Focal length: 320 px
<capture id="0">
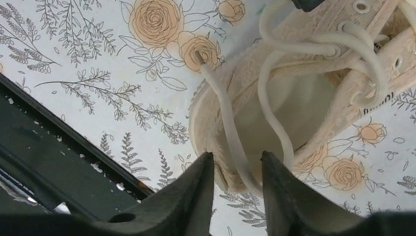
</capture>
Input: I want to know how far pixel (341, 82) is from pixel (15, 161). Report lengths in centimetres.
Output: approx. 27.5 cm
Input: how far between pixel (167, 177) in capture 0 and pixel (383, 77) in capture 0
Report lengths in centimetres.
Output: approx. 18.5 cm
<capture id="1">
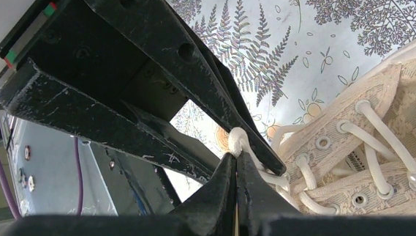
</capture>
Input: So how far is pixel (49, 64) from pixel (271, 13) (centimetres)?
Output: approx. 21.2 cm
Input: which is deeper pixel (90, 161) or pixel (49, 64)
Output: pixel (90, 161)
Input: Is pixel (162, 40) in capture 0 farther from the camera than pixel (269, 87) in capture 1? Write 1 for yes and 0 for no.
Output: 0
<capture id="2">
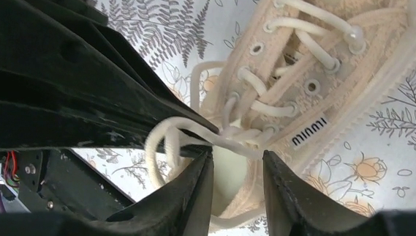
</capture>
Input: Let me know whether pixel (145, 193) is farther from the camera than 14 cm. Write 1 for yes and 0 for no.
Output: 1
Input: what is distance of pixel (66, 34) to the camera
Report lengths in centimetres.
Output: approx. 10.7 cm
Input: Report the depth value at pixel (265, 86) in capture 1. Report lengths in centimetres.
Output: approx. 29.2 cm
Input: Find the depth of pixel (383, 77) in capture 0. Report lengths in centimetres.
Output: approx. 14.2 cm
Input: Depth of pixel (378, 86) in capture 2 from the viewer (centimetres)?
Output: approx. 16.7 cm
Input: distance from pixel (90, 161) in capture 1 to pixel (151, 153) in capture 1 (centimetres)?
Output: approx. 45.0 cm
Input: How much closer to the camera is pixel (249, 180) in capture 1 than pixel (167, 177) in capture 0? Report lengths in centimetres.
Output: 16.6 cm
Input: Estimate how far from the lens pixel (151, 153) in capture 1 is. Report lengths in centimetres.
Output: approx. 15.2 cm
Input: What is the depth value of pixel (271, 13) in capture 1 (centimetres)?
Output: approx. 28.9 cm
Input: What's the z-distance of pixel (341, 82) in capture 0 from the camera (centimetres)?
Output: approx. 15.1 cm
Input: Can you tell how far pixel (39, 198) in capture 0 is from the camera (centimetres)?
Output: approx. 29.2 cm
